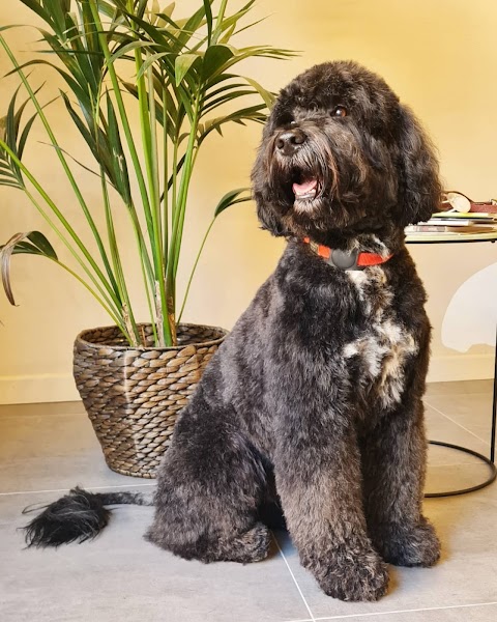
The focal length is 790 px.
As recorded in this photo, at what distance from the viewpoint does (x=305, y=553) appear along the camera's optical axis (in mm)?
1661

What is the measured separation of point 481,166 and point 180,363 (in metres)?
1.79

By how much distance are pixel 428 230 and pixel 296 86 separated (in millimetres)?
876

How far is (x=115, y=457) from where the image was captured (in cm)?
246

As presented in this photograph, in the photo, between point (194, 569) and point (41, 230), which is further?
point (41, 230)

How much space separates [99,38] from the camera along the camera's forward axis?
2.17 meters

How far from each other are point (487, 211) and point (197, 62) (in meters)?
0.97

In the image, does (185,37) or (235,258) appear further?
(235,258)

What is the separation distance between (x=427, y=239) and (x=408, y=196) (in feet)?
2.16

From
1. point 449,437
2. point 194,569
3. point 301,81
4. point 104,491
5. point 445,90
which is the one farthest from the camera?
point 445,90

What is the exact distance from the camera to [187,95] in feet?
7.34

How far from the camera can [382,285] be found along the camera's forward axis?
5.34ft

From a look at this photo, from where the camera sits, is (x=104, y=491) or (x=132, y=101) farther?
(x=132, y=101)

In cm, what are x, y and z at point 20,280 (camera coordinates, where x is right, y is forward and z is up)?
(-91, 314, 12)

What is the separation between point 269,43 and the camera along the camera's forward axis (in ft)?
10.3

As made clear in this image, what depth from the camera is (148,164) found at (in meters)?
2.29

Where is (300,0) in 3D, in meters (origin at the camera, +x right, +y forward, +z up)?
(0.21, 3.11, 1.22)

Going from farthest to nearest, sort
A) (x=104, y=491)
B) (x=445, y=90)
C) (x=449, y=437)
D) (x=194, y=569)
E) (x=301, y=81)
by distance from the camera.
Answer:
1. (x=445, y=90)
2. (x=449, y=437)
3. (x=104, y=491)
4. (x=194, y=569)
5. (x=301, y=81)

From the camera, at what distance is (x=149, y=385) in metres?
2.31

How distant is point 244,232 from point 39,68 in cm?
101

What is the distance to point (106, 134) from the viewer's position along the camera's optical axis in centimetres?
246

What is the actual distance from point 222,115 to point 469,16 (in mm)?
1118

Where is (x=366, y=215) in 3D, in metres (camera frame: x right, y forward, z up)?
(0.23, 1.55, 0.19)
